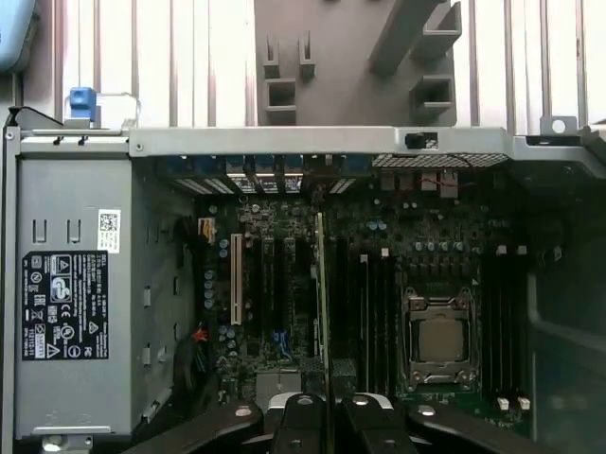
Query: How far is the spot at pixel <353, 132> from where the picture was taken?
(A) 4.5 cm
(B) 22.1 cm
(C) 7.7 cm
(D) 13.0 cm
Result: (B) 22.1 cm
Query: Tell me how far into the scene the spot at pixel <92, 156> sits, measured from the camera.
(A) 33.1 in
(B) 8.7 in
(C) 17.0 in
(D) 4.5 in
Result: (B) 8.7 in
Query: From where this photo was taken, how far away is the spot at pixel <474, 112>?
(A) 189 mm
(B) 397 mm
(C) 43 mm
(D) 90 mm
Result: (B) 397 mm
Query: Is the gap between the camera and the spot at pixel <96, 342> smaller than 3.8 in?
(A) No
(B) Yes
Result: (A) No
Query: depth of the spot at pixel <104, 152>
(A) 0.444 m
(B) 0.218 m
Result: (B) 0.218 m
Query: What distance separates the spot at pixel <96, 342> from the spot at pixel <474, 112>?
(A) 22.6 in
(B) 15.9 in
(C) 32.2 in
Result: (B) 15.9 in
